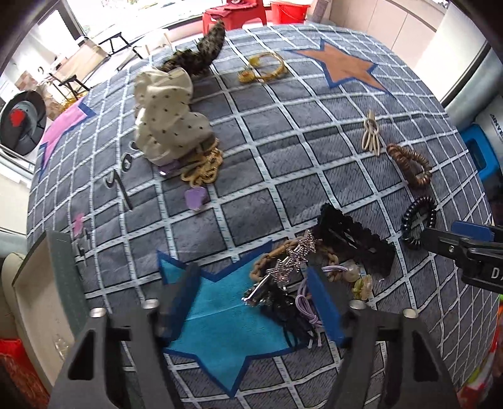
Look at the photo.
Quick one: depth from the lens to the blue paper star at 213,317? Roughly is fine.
13cm

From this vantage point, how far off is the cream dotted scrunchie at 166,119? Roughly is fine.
12cm

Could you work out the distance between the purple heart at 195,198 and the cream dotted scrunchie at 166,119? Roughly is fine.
7cm

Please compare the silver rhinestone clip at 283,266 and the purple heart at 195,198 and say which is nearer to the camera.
The silver rhinestone clip

